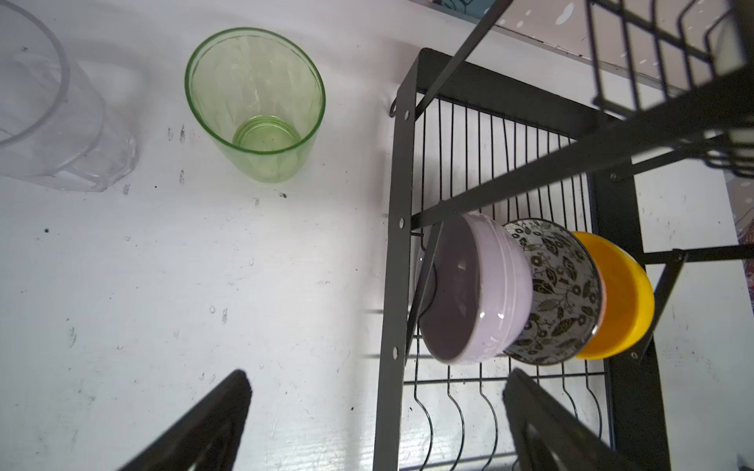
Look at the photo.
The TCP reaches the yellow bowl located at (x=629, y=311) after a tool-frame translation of 20.2 cm to the right, 5.9 cm down and 9.5 cm forward.
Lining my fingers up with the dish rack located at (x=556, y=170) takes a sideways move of 6.8 cm to the right.
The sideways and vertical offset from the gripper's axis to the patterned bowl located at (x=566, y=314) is 17.5 cm to the right and 8.4 cm down.
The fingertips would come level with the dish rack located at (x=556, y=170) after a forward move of 3.4 cm.
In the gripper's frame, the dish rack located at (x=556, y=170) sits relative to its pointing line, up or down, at 6.2 cm up.
